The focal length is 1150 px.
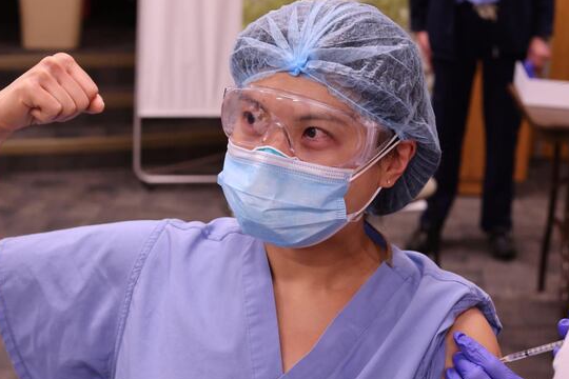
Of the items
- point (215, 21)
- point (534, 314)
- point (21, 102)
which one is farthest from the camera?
point (215, 21)

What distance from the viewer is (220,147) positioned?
600 centimetres

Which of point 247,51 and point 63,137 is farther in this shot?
point 63,137

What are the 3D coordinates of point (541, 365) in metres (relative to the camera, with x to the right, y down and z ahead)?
(0.81, 0.56, 3.61)

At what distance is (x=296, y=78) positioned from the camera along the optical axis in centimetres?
153

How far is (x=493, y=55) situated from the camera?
437 centimetres

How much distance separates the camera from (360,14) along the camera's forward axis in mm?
1553

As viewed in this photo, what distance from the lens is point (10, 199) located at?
16.8 feet

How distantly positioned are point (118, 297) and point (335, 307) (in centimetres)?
30

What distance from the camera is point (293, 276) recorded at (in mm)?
1613

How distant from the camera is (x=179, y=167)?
5769mm

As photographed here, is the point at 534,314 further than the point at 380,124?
Yes

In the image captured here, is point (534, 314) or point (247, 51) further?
point (534, 314)

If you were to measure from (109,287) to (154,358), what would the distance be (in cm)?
13

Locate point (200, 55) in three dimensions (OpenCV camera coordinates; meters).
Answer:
(-0.37, -0.59, 5.05)

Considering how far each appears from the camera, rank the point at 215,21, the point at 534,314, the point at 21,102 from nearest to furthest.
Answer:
the point at 21,102
the point at 534,314
the point at 215,21

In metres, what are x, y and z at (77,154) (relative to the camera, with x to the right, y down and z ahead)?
(-1.02, -0.17, 5.65)

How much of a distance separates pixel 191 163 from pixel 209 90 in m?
0.79

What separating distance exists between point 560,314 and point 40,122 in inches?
113

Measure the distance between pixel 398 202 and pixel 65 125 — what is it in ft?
14.0

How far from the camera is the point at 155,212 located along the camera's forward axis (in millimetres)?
5027

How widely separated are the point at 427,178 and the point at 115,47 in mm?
4616

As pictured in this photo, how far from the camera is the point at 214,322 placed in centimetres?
155
